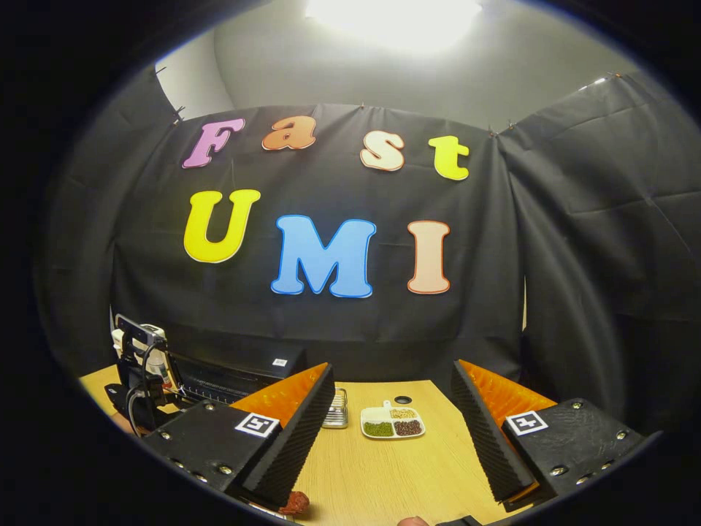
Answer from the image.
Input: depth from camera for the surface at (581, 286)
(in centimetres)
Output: 46.9 cm
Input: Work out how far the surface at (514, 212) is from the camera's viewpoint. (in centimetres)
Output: 83.0 cm
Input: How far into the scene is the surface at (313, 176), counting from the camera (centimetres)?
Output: 84.3 cm
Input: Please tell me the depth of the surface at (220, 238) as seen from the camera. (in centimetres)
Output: 76.8 cm
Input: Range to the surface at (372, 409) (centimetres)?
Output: 49.8 cm
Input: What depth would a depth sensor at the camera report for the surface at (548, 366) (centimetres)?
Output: 52.4 cm
